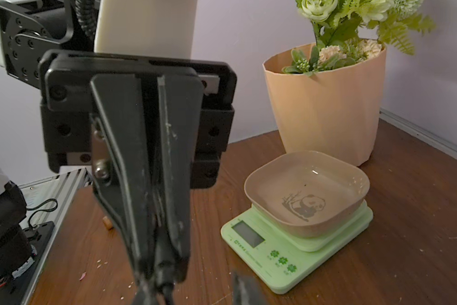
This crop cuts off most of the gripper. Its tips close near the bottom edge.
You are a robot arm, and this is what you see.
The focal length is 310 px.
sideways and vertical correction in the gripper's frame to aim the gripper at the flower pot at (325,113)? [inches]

Move 8.4in right and 4.4in down.

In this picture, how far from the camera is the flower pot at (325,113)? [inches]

18.8in or so.

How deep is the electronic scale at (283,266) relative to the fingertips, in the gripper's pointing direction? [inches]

I'd say 7.8in.

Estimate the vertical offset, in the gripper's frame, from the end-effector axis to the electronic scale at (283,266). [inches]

Go 8.7in down.

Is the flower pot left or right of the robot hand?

Right, I think.

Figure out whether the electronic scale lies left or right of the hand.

Looks like right.

